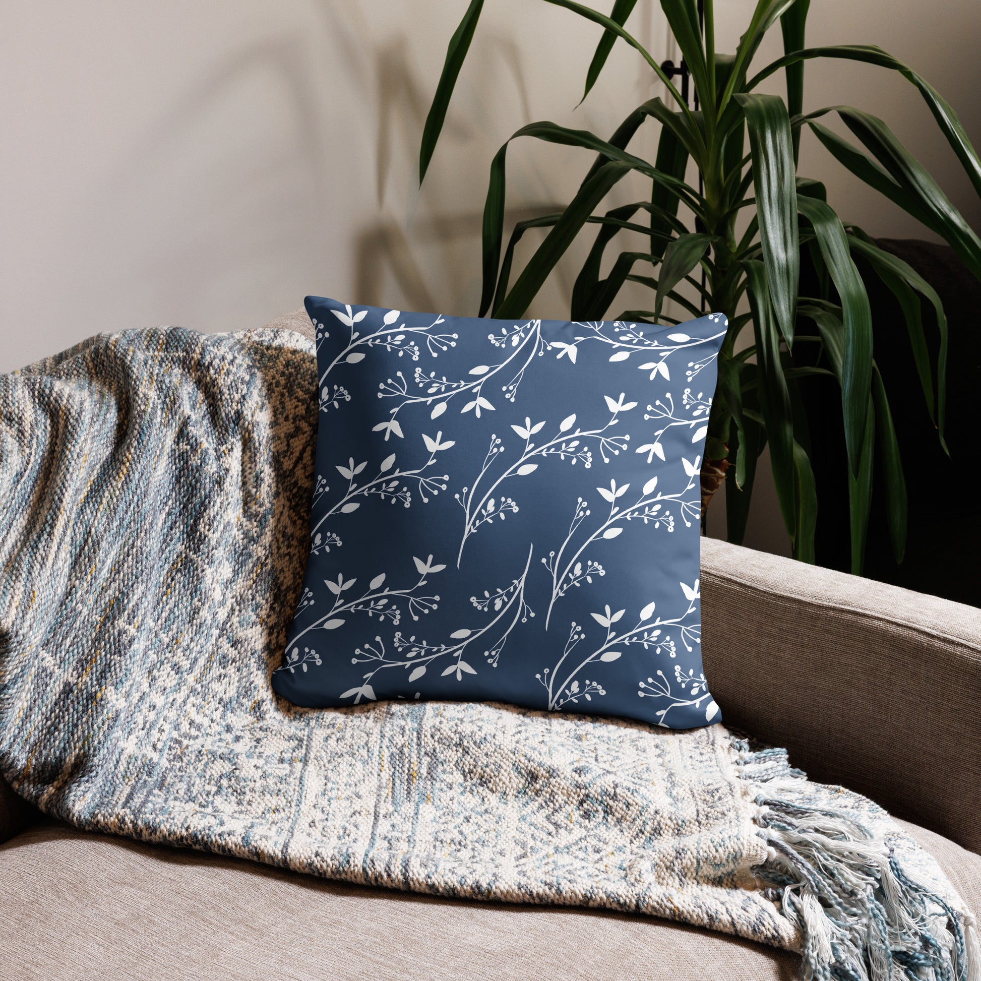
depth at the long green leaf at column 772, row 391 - 161.1 centimeters
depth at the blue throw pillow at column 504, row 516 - 144.0 centimeters
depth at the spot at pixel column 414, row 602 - 143.9 centimeters
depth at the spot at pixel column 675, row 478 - 149.0 centimeters
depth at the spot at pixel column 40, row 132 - 172.1 centimeters
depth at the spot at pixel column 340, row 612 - 145.7 centimeters
